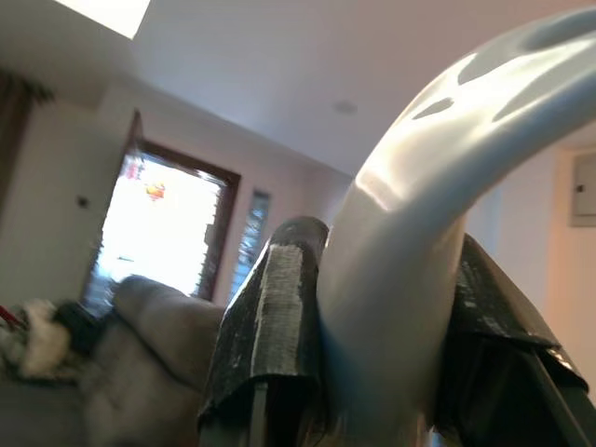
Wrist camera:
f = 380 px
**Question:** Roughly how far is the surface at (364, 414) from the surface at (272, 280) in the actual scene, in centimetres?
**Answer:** 2.7 cm

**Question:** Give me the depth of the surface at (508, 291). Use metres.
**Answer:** 0.061 m

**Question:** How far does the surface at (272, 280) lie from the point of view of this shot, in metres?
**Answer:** 0.063 m

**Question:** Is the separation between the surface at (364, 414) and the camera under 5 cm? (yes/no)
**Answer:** No

